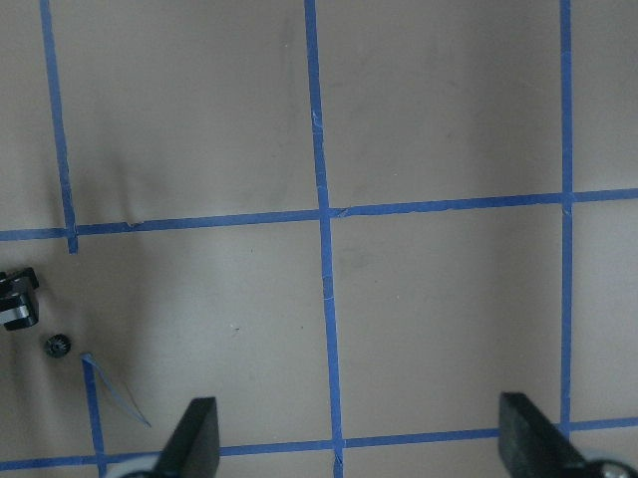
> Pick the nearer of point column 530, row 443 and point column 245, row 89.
point column 530, row 443
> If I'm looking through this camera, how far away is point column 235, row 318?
0.463 meters
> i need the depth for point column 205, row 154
0.442 meters
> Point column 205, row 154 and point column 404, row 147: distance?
0.190 meters
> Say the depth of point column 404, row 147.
0.444 meters
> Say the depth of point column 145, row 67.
0.432 meters
